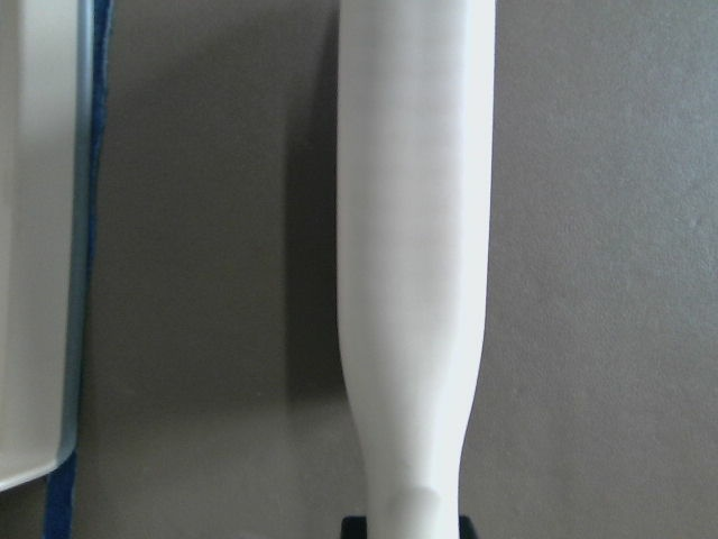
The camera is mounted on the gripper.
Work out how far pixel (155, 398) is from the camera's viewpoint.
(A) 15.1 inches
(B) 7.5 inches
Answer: (B)
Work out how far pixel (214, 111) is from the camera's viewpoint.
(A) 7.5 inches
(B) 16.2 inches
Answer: (A)
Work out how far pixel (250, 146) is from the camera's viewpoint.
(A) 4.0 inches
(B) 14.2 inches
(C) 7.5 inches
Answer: (C)
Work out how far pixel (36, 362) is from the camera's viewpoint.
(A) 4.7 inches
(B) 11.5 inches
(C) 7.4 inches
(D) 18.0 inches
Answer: (C)
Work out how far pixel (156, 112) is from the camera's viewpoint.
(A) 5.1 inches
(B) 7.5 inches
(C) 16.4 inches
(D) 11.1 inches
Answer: (B)
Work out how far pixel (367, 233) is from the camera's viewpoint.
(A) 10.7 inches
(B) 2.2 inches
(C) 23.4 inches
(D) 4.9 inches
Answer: (D)
